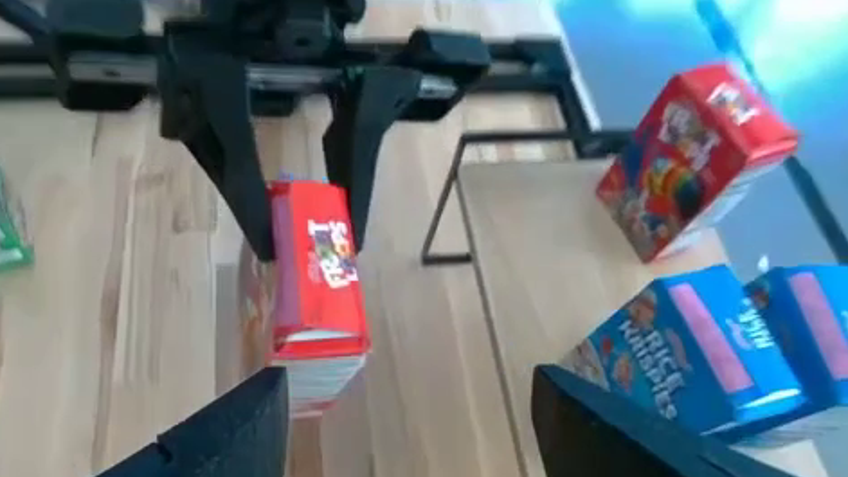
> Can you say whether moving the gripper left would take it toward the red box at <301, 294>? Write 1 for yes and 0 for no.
1
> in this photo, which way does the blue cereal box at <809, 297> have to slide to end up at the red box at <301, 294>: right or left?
left
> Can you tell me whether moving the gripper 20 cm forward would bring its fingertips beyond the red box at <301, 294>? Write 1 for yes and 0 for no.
1
